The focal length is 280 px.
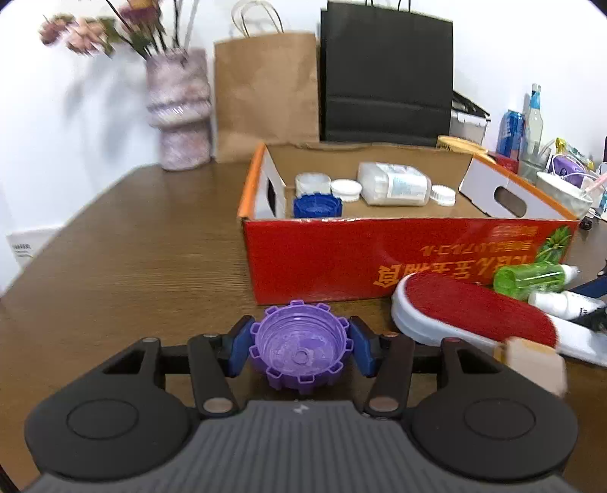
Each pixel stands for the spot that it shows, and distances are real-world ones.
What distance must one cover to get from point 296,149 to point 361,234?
0.232 metres

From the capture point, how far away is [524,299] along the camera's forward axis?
0.589ft

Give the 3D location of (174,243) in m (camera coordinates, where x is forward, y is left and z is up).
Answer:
(0.282, 0.136, 0.009)

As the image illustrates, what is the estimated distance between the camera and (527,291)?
0.178 meters

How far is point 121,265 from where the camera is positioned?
0.819ft

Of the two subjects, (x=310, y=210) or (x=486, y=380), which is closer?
(x=486, y=380)

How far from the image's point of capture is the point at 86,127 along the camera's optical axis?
52.4cm

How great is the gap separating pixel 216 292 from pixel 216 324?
0.034 m

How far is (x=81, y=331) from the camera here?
174 mm

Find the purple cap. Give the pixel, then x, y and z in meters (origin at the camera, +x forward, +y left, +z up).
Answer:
(300,347), at (0.141, 0.001, -0.049)

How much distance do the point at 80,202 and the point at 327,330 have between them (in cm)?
84.7

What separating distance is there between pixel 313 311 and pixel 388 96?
0.465 metres

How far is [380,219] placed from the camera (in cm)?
17.0

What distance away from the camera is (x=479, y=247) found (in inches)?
7.48

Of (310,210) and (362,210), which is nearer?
(310,210)

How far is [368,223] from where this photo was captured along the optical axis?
0.170 m

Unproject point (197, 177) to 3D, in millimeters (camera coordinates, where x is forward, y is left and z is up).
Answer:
(468, 185, 134)

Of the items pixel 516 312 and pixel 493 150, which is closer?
pixel 516 312
